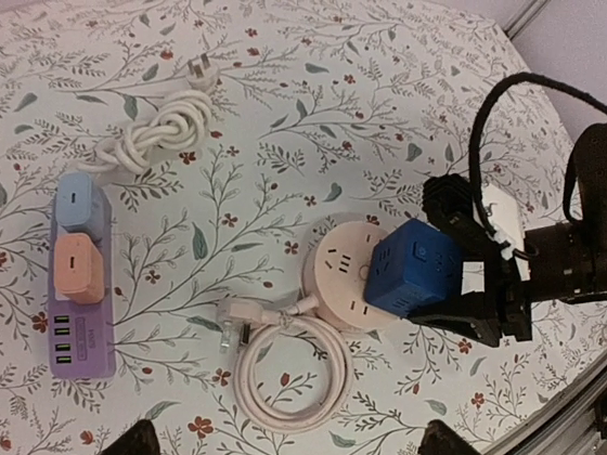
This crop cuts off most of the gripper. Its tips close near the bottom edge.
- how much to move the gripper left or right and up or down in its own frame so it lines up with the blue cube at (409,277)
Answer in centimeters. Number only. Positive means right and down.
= +9, +4
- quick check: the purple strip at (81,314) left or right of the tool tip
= left
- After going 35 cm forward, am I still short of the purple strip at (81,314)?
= no
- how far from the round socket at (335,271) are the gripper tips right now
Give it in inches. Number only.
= 9
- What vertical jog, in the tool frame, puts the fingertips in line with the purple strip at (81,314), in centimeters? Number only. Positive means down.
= +6
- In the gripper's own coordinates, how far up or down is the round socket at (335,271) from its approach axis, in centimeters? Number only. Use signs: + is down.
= +6
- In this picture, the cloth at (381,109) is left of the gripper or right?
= right
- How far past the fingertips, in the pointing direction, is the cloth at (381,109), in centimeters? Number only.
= 41
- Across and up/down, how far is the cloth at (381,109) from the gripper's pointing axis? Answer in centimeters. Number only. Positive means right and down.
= +11, -7
